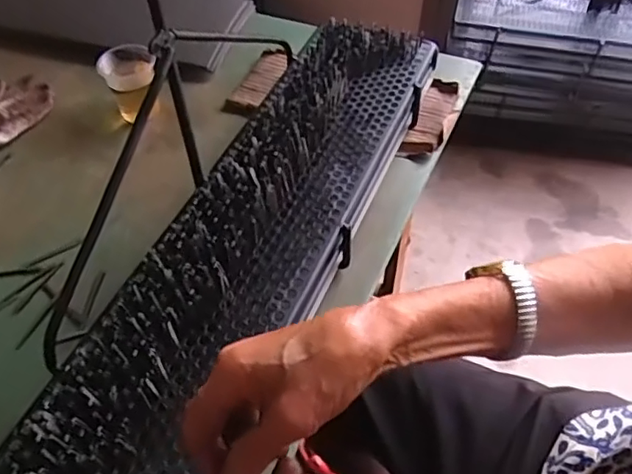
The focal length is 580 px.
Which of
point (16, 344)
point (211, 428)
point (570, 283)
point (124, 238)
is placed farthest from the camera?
point (124, 238)

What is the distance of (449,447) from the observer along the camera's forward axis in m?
0.538

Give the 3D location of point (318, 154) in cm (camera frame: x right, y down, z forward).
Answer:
(0.2, -8.2, 57.2)

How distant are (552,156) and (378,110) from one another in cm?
108.9

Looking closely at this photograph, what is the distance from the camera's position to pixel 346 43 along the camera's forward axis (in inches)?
26.27

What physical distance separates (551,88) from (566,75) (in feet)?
0.157

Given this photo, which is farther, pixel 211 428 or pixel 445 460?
pixel 445 460

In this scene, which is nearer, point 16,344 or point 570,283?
point 570,283

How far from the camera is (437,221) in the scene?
1.471 meters

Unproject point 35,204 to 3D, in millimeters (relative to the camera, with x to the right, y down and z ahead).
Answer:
(-316, -37, 639)

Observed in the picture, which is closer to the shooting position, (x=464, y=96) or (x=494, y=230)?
(x=464, y=96)

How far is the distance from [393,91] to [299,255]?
9.98 inches

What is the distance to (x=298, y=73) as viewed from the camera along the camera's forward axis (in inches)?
25.22

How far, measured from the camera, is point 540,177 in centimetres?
153.5

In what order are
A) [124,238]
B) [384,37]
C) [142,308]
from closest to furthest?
[142,308] < [124,238] < [384,37]

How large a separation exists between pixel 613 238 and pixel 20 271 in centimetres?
133.2

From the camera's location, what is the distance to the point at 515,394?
0.528 meters

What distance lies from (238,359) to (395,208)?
339mm

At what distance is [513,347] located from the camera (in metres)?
0.370

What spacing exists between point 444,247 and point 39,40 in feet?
3.094

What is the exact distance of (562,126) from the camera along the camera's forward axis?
1.498 metres

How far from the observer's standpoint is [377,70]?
0.656m

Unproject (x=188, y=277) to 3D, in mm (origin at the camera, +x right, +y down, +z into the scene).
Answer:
(-101, 32, 456)
